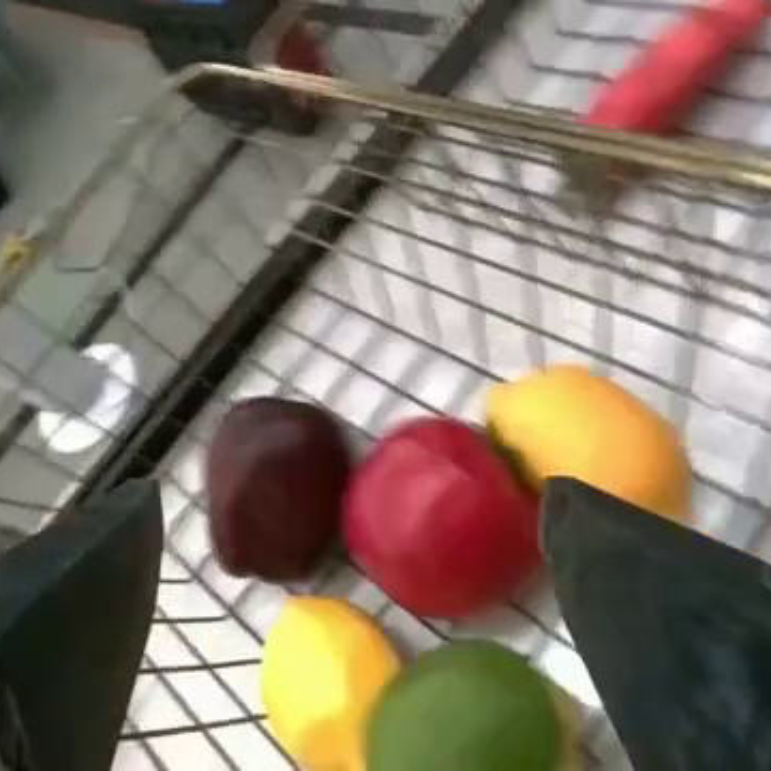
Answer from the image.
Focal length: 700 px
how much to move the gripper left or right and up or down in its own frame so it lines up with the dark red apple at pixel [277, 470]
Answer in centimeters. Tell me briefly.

Move 1.4 cm to the left and 5.8 cm down.

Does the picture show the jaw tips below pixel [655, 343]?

Yes.

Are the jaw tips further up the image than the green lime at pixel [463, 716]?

Yes.

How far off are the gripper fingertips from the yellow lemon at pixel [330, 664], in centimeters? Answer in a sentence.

The distance from the fingertips to the yellow lemon at pixel [330, 664] is 13.6 cm.

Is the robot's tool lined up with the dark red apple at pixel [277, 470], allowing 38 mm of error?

no

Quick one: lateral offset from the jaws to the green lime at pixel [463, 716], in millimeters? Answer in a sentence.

Compared with the fingertips, the green lime at pixel [463, 716] sits off to the side by 39 mm to the right.

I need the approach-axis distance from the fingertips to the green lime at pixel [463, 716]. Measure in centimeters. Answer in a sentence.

The forward distance from the fingertips along the gripper's pointing direction to the green lime at pixel [463, 716] is 5.4 cm.

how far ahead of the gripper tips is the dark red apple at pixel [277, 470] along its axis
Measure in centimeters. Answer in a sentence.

To be level with the dark red apple at pixel [277, 470], the gripper must still advance 13.2 cm.

